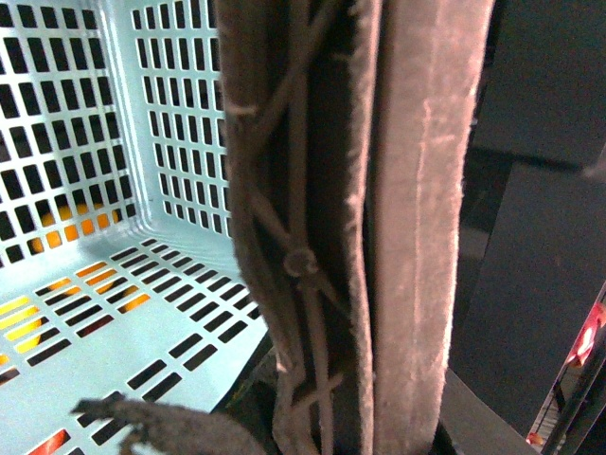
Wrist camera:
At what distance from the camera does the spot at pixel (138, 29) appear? approximately 29.3 cm
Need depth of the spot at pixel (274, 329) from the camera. approximately 7.4 cm
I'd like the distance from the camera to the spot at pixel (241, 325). approximately 26.5 cm
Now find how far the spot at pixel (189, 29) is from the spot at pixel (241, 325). approximately 21.8 cm
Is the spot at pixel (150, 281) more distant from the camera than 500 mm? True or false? false
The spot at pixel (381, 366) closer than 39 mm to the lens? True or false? false
